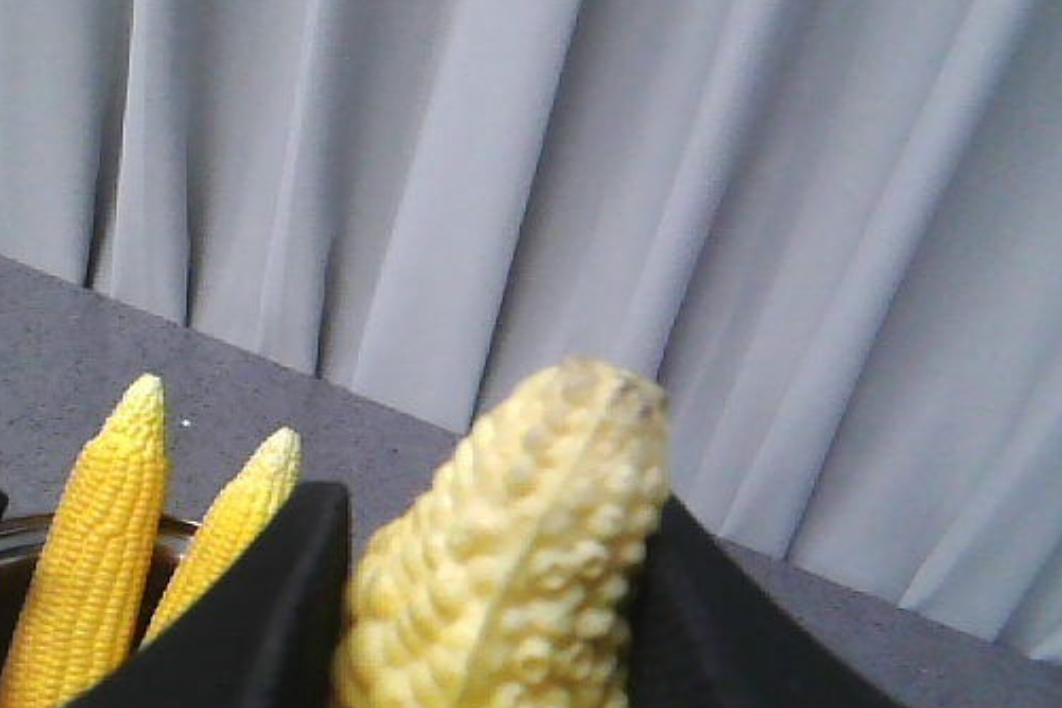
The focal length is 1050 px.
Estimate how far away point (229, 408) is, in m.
0.792
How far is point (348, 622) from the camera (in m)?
0.094
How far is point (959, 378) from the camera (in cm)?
69.3
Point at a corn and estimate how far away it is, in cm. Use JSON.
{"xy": [77, 617], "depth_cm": 44.8}
